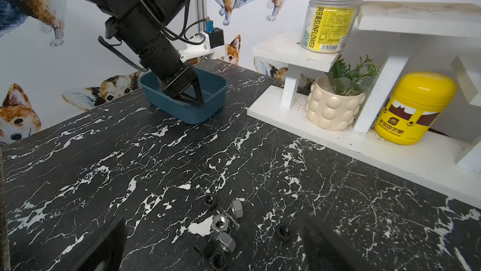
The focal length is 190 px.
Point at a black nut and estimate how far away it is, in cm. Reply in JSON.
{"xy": [204, 244], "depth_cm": 24.5}
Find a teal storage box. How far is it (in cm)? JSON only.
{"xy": [193, 115], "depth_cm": 45.0}
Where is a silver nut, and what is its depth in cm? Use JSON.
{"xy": [224, 240], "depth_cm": 24.8}
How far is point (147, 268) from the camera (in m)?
0.25
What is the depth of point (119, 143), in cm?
42.8
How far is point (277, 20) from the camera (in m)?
0.58
